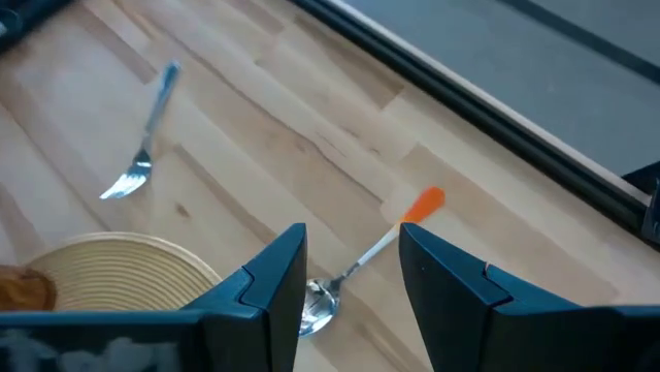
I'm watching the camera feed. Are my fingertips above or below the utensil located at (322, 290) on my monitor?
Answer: Above
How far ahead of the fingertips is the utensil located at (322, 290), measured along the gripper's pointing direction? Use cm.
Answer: 15.7cm
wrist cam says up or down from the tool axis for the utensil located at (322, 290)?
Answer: Down
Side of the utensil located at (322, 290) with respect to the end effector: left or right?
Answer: Left
